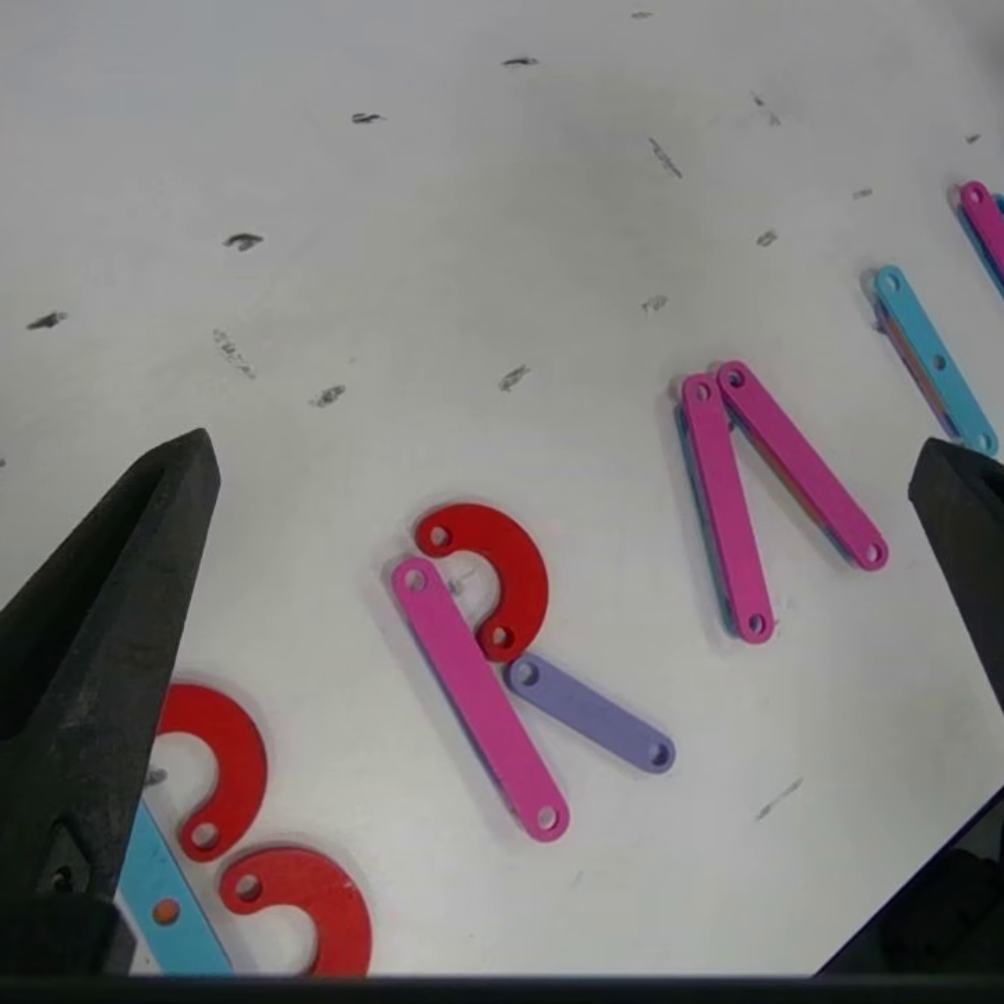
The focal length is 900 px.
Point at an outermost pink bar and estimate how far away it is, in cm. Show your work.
Position in the image: (760, 413)
Edge pixels: (720, 365), (883, 565)
Size in the image = sqrt((883 - 720)**2 + (565 - 365)**2) = 258 px
Physical size ~ 13.1 cm
Depth = focal length * physical size / size in the image = 900 * 13.1 / 258 = 45.7 cm
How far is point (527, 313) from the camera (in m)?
0.425
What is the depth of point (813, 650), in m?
0.443
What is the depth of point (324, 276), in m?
0.396
